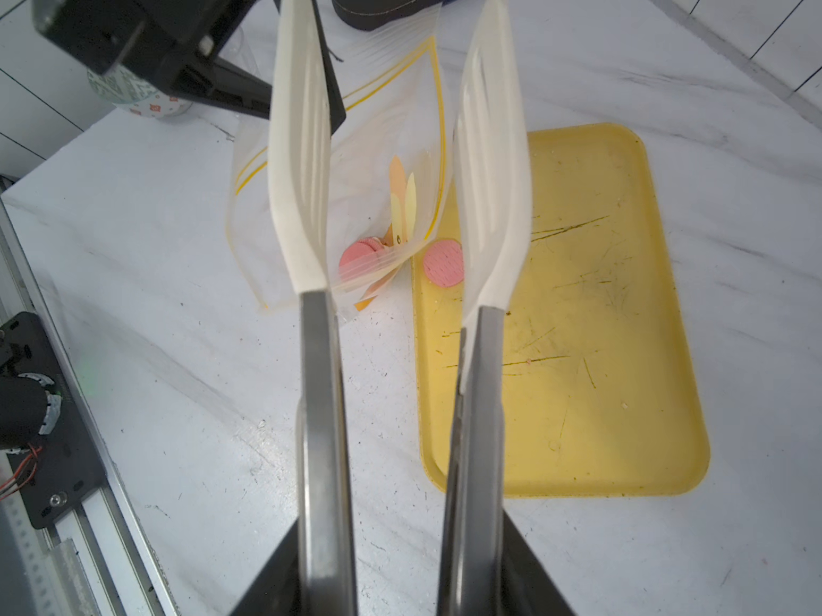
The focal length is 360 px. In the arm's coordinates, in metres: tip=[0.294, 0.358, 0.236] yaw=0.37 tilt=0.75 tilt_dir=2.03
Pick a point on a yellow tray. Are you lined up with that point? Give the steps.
Yellow tray: pixel (606, 432)
Going straight down, the gripper lands at: (422, 461)
Offset right in the image ~ 0.149 m
Offset up in the image ~ 0.024 m
Image right, in the arm's axes = (cos(yaw), sin(yaw)) = (cos(0.37), sin(0.37)) = (0.932, 0.362)
Image up, in the arm's axes = (-sin(yaw), cos(yaw)) = (-0.362, 0.932)
Move = offset right * image right + offset up * image up = 0.149 * (0.932, 0.362) + 0.024 * (-0.362, 0.932) = (0.130, 0.076) m
New position = tip + move = (0.294, 0.358) + (0.130, 0.076) = (0.424, 0.434) m
Length of the move = sqrt(0.130**2 + 0.076**2) = 0.151 m
Lined up (within 0.02 m)? 0.151 >= 0.02, so no
